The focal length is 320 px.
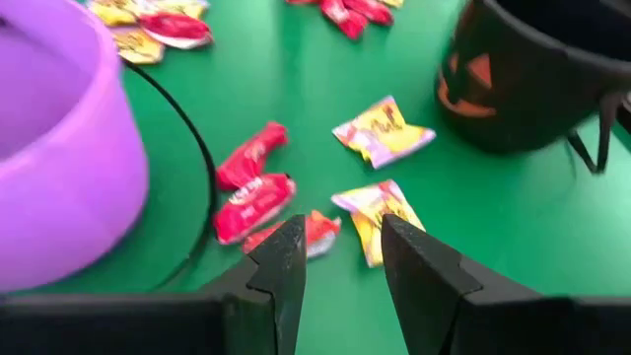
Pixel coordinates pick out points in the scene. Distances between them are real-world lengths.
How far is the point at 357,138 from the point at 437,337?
266 mm

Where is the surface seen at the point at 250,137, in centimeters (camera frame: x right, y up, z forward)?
(-6.4, 3.9, 32.2)

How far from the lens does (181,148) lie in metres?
0.305

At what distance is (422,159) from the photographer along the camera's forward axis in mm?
334

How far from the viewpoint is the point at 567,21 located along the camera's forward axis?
0.343 meters

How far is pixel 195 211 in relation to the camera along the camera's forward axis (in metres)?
0.271

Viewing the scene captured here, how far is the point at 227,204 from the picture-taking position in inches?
10.20

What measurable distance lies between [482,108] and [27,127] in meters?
0.397

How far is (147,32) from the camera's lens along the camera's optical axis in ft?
1.239

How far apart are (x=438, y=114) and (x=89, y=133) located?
339mm

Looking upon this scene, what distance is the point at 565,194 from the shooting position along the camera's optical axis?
33.0 centimetres

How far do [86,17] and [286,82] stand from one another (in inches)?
8.43

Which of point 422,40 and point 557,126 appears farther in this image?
point 422,40

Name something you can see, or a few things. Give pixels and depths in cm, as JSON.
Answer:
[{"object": "orange packet", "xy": [316, 230], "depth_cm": 24.8}, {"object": "red packets", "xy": [254, 202], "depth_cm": 26.3}]

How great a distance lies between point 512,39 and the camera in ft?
0.810

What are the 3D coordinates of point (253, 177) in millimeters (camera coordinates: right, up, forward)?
(-54, -1, 282)

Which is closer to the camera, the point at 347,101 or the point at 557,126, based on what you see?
the point at 557,126

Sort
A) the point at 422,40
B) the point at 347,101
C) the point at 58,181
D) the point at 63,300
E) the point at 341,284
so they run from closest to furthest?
the point at 63,300, the point at 58,181, the point at 341,284, the point at 347,101, the point at 422,40
